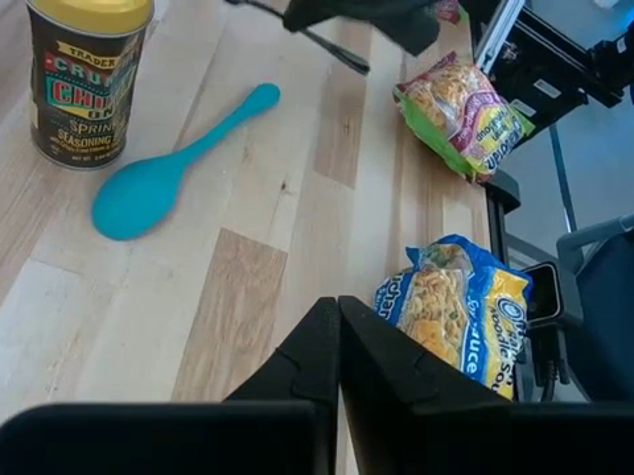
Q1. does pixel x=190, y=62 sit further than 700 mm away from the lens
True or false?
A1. False.

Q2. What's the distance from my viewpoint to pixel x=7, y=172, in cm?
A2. It's 21.7 cm away.

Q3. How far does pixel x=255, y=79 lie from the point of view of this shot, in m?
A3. It's 0.332 m away.

